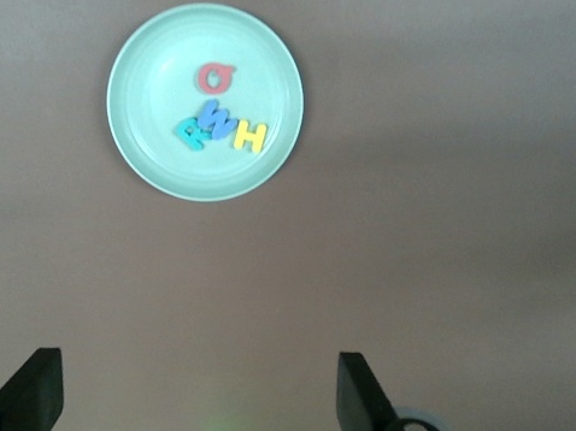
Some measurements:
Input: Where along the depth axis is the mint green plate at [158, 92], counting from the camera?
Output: Maybe 490 mm.
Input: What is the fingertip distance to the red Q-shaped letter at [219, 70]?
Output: My estimate: 375 mm.
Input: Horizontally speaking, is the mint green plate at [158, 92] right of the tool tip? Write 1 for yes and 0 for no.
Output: 0
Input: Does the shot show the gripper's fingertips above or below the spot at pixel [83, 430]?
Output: In the shot, the gripper's fingertips are above the spot at pixel [83, 430].
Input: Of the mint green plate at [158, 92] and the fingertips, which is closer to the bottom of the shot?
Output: The fingertips are closer to the bottom edge than the mint green plate at [158, 92].
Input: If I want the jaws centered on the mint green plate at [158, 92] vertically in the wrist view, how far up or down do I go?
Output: About 145 mm up.
